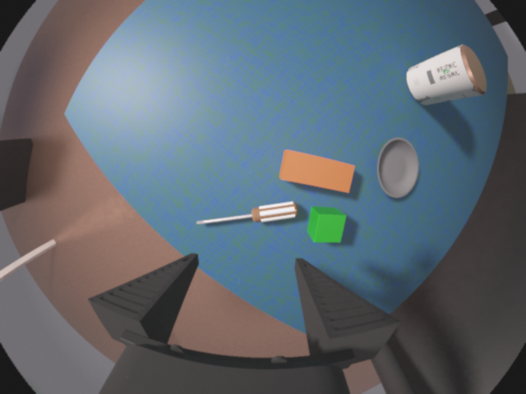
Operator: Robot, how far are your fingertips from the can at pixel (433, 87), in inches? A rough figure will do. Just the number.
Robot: 12
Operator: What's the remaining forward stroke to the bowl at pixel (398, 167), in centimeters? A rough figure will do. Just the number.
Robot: 11
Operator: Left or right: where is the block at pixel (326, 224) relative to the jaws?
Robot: right
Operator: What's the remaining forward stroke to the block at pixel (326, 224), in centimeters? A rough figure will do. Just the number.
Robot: 8
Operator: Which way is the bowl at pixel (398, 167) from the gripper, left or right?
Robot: right
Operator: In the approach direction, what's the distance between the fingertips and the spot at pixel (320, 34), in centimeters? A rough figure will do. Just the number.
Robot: 11
